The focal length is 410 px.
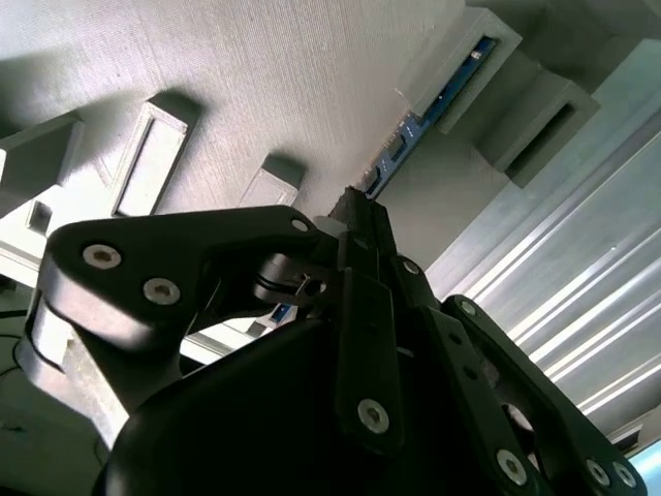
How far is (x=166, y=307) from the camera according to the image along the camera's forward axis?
7.1cm

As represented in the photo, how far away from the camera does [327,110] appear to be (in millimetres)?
156

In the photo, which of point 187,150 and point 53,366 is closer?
point 53,366

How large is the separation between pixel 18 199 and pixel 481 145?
0.577ft

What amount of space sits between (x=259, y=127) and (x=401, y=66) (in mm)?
58

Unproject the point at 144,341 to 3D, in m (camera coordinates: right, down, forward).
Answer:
(-0.031, 0.016, 0.069)

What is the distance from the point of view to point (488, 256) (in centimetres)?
19.6

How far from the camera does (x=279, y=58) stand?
14.7cm

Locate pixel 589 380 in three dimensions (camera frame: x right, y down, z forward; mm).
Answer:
(154, 80, 239)

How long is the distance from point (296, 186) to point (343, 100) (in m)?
0.037

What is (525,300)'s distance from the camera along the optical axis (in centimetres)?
21.0

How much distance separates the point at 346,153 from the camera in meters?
0.165

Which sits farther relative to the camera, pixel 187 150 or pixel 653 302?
pixel 653 302

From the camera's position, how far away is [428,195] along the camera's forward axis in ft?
0.572

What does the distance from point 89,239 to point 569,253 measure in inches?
7.84

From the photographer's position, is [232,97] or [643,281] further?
[643,281]

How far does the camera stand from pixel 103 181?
0.573ft
